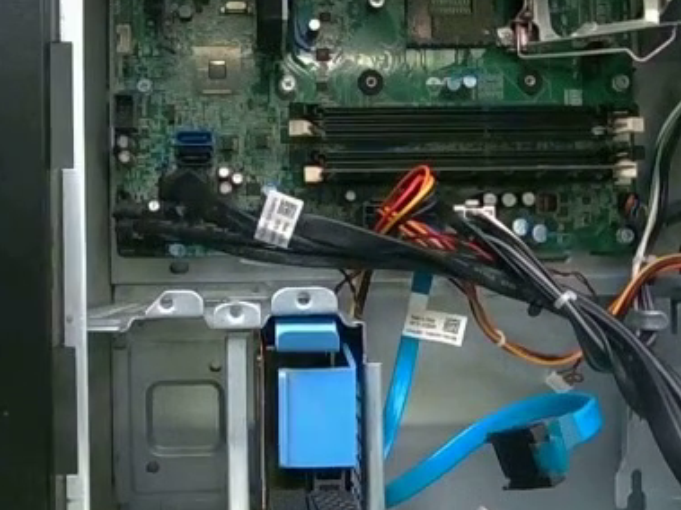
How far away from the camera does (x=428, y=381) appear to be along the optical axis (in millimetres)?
356

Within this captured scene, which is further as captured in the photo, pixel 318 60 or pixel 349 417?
pixel 318 60

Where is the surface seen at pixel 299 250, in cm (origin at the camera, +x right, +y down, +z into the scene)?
(-1.6, -0.2, 26.4)

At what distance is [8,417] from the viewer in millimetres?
164

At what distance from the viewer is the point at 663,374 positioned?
0.270m

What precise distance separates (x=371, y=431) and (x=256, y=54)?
198 mm

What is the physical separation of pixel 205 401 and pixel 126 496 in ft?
0.194

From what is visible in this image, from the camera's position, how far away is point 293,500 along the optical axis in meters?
0.195

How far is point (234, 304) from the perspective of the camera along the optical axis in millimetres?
187

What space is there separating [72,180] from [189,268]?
0.164 m

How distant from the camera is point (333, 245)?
0.856 ft

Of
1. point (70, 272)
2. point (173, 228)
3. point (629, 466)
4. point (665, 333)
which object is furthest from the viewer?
point (665, 333)

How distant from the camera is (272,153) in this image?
331 mm

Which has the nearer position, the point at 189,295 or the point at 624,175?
the point at 189,295

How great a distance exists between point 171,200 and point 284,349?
151 mm

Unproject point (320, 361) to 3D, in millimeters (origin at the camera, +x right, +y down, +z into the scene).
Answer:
(-6, 29, 196)

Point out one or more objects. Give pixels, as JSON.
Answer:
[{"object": "thick black sleeved cable", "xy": [663, 424]}]

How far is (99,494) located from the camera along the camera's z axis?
28.9 cm
